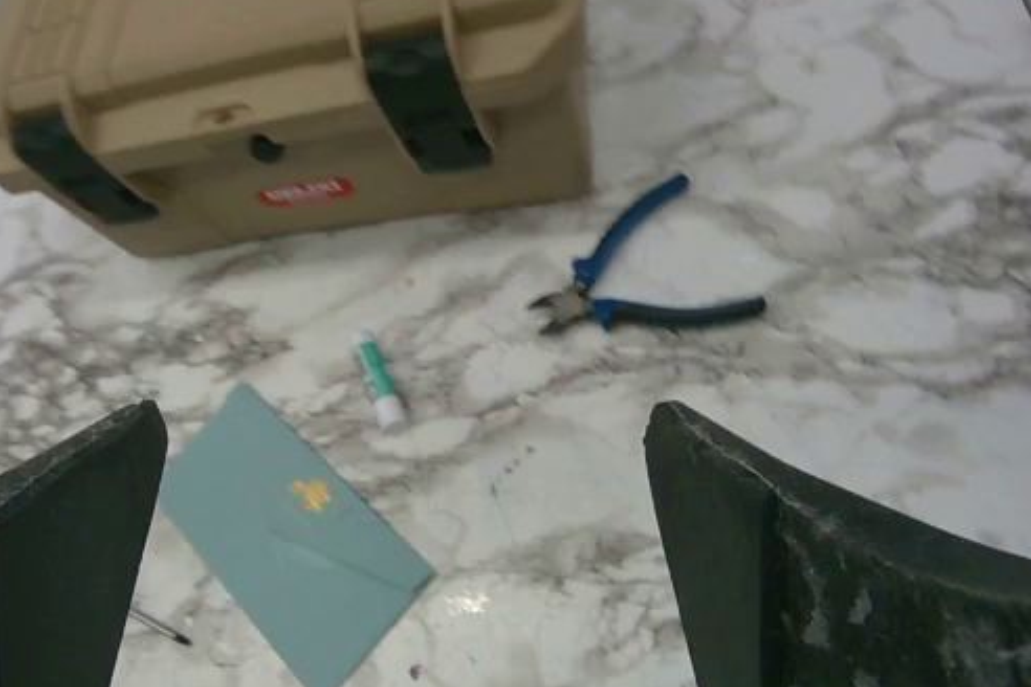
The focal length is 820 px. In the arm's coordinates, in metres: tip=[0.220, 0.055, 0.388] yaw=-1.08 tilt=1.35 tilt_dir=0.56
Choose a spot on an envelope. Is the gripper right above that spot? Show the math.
Envelope: pixel (323, 574)
Going straight down, the gripper lands at: (633, 632)
Offset right in the picture ≈ -0.200 m
Offset up in the picture ≈ 0.044 m
Picture right, in the arm's axes = (cos(yaw), sin(yaw)) = (cos(-1.08), sin(-1.08)) = (0.471, -0.882)
Picture up, in the arm's axes = (-sin(yaw), cos(yaw)) = (0.882, 0.471)
Move = offset right × picture right + offset up × picture up = -0.200 × (0.471, -0.882) + 0.044 × (0.882, 0.471) = (-0.055, 0.197) m
Goal = tip + move = (0.220, 0.055) + (-0.055, 0.197) = (0.165, 0.252) m
Distance to move = √((-0.055)² + 0.197²) = 0.205 m
Lined up (within 0.02 m)? 0.205 ≥ 0.02, so no
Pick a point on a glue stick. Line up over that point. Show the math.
Glue stick: pixel (378, 382)
Going straight down, the gripper lands at: (633, 632)
Offset right in the picture ≈ -0.161 m
Offset up in the picture ≈ 0.177 m
Picture right, in the arm's axes = (cos(yaw), sin(yaw)) = (cos(-1.08), sin(-1.08)) = (0.471, -0.882)
Picture up, in the arm's axes = (-sin(yaw), cos(yaw)) = (0.882, 0.471)
Move = offset right × picture right + offset up × picture up = -0.161 × (0.471, -0.882) + 0.177 × (0.882, 0.471) = (0.080, 0.225) m
Goal = tip + move = (0.220, 0.055) + (0.080, 0.225) = (0.300, 0.280) m
Distance to move = √(0.080² + 0.225²) = 0.239 m
Lined up to begin with (within 0.02 m)? 0.239 ≥ 0.02, so no
